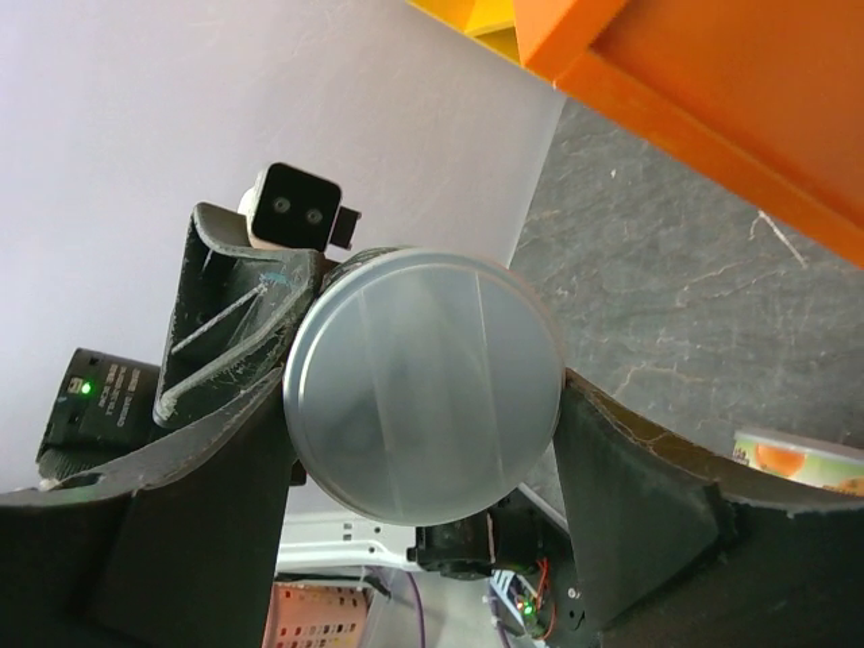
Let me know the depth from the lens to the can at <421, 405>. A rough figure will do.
12 centimetres
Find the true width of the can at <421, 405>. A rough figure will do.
6 centimetres
